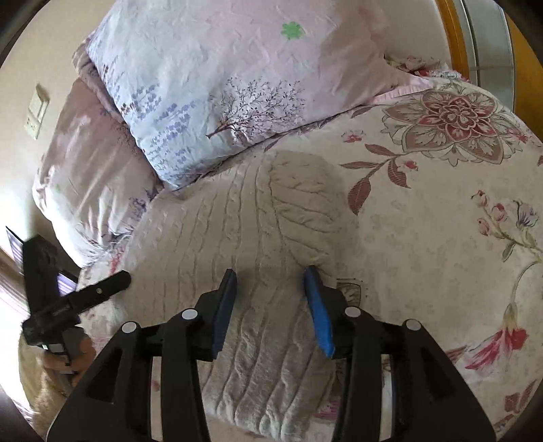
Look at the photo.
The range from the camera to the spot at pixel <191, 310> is 78 millimeters.
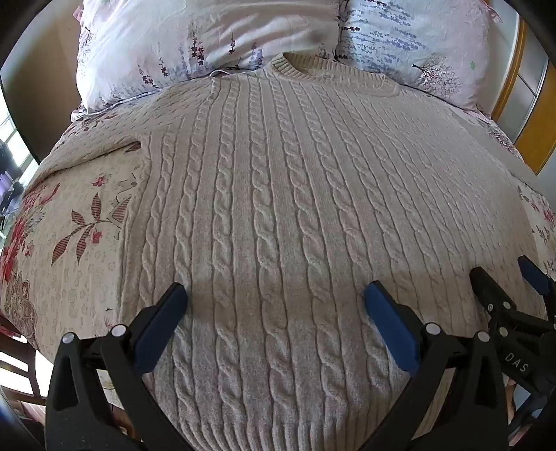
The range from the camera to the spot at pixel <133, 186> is 160 millimeters.
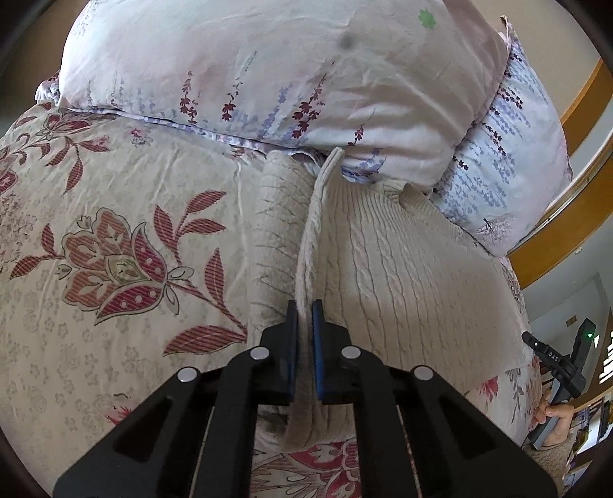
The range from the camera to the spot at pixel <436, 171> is 257 millimeters.
